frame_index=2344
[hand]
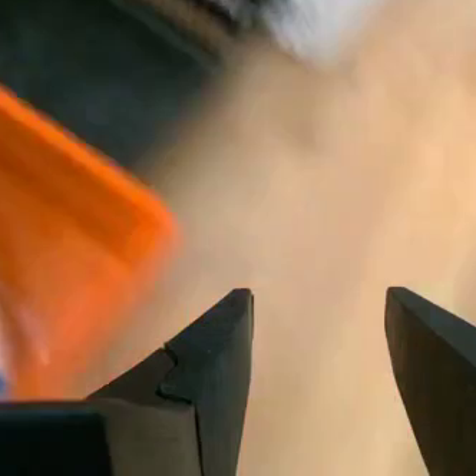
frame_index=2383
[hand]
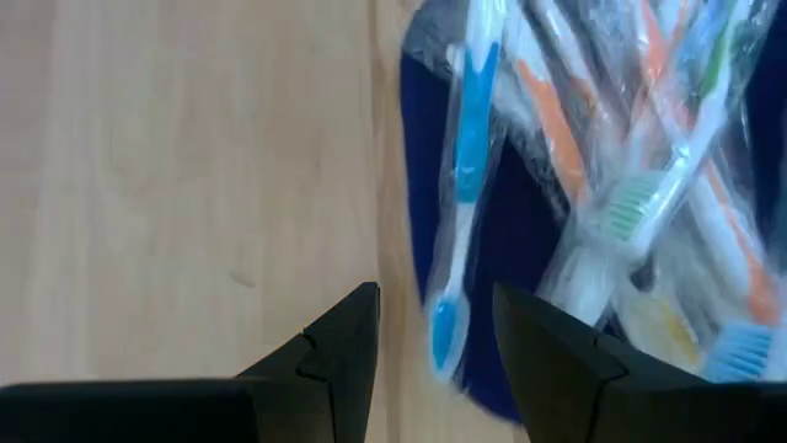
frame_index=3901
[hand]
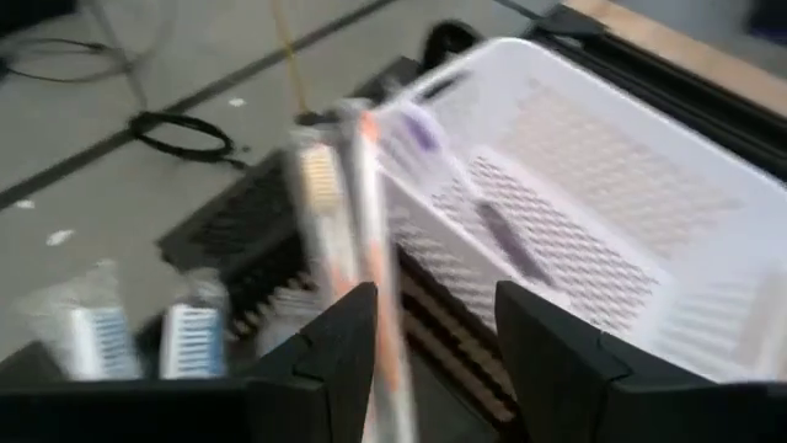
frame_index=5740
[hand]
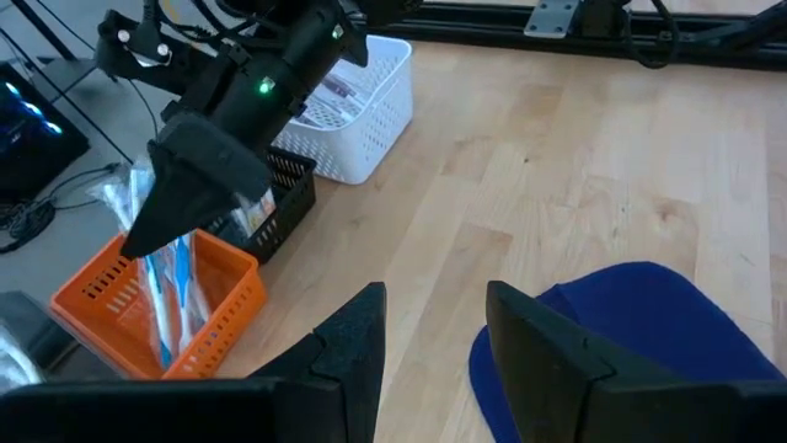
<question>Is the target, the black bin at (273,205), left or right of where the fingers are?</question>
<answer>left</answer>
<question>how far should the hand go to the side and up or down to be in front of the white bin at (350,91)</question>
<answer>left 6.5 centimetres; up 4.4 centimetres</answer>
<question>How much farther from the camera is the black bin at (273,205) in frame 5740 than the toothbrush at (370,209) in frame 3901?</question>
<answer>20.6 centimetres</answer>
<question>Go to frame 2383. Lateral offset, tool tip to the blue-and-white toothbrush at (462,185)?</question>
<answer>right 1.4 centimetres</answer>
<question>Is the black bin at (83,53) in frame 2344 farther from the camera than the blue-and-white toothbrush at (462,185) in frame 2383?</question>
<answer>yes</answer>
